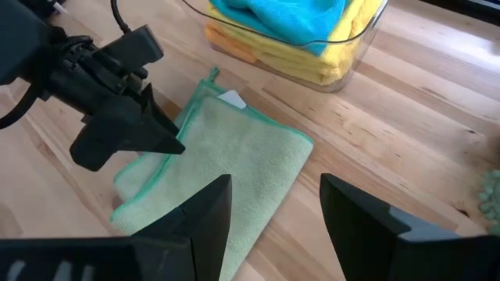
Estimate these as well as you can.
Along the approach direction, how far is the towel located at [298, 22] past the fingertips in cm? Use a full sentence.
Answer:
Measured along the approach axis, the fingertips are short of the towel located at [298, 22] by 18.1 cm.
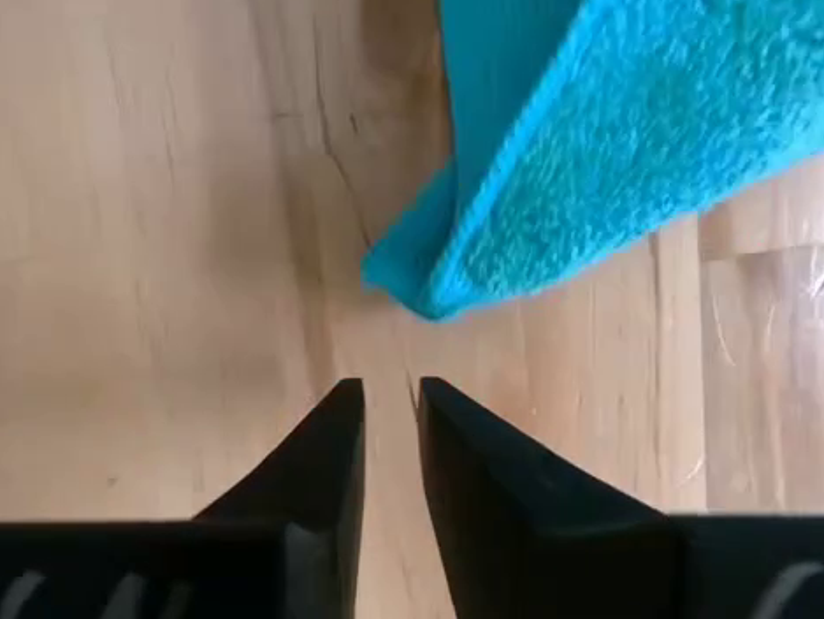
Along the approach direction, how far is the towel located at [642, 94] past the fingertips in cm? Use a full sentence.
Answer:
Measured along the approach axis, the fingertips are short of the towel by 1.8 cm.
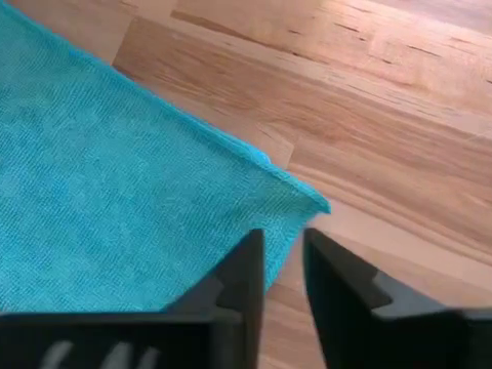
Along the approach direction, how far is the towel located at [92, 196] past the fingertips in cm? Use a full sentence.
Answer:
Measured along the approach axis, the fingertips are short of the towel by 7.5 cm.
